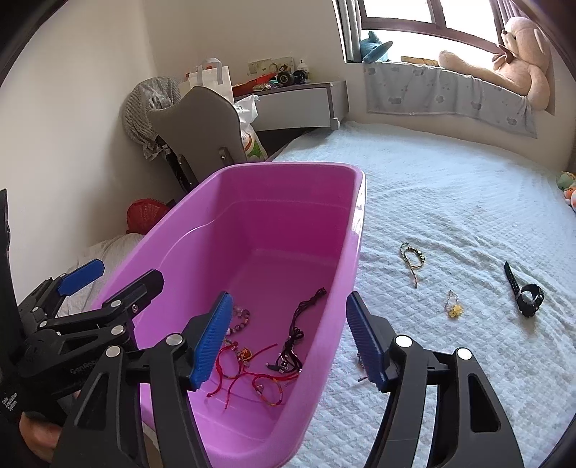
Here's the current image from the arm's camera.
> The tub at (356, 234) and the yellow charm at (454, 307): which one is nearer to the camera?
The tub
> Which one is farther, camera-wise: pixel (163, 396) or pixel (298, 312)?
Pixel (298, 312)
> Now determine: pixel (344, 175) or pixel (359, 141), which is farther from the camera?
Pixel (359, 141)
